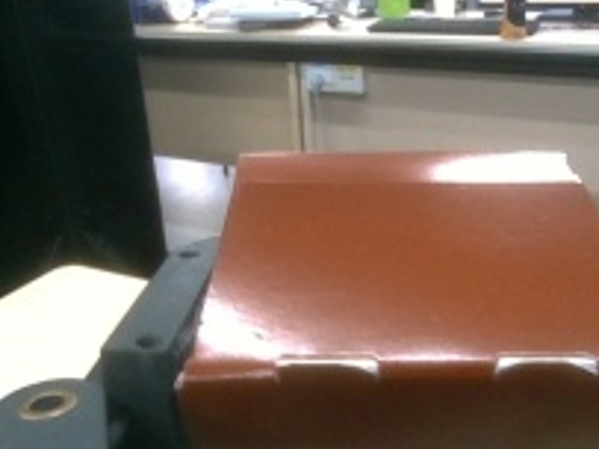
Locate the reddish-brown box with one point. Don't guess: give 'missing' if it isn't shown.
(411,311)
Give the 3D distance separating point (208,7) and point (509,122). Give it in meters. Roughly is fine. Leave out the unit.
1.1
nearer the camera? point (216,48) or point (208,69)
point (216,48)
